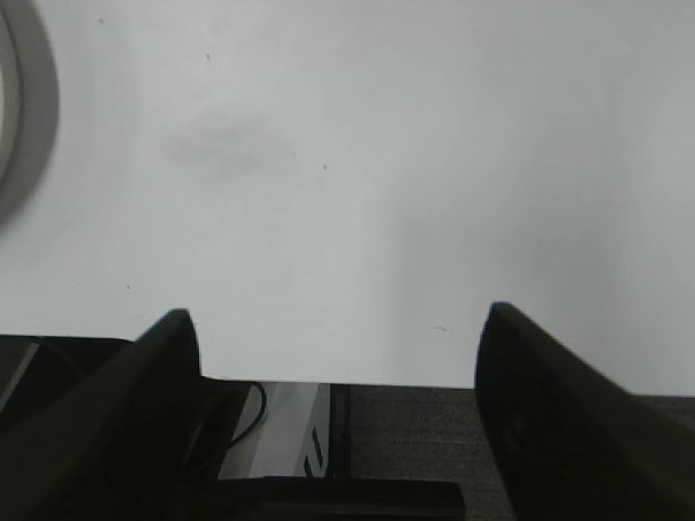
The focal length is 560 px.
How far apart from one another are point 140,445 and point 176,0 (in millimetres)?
265

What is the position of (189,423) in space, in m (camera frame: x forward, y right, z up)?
(0.115, -0.032, -0.033)

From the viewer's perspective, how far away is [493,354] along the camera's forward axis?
0.112 metres

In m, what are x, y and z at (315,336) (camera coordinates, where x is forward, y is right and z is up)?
(0.336, -0.019, -0.045)

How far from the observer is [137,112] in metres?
0.306

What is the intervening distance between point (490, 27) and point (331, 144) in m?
0.102

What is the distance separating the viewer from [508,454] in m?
0.108

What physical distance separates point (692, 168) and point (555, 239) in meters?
0.080

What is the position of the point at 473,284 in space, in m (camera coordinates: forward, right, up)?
(0.325, 0.072, -0.014)

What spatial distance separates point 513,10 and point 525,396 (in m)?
0.249

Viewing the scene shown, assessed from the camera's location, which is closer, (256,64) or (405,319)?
(256,64)

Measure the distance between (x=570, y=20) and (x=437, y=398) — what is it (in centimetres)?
103.9

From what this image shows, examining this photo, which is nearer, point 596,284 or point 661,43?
point 661,43

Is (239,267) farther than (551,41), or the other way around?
(239,267)

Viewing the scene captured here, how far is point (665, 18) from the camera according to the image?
28.6cm

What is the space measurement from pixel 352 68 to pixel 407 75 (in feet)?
0.097

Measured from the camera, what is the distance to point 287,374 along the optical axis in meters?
0.342

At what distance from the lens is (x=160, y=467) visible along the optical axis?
0.101m

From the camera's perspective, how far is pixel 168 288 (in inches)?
13.04

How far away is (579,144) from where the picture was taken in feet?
0.994

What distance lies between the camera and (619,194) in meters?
0.309
